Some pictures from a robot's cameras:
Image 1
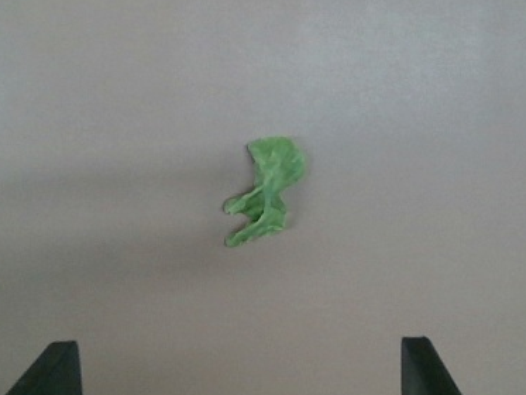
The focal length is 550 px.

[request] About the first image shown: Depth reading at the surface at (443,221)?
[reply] about 602 mm
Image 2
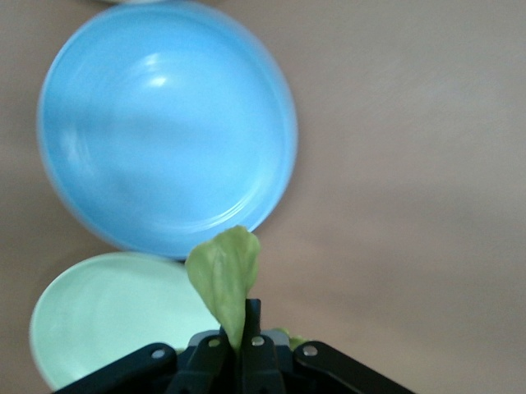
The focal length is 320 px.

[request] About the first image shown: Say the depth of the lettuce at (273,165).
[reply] about 587 mm
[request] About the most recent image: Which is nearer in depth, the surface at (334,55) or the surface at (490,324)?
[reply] the surface at (334,55)
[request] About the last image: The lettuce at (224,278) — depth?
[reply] about 129 mm
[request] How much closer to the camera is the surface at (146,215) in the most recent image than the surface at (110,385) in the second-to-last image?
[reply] 363 mm
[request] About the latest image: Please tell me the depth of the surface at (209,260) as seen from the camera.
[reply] about 134 mm
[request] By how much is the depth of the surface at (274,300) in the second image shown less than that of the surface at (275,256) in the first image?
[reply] 300 mm
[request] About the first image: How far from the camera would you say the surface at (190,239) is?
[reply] about 616 mm
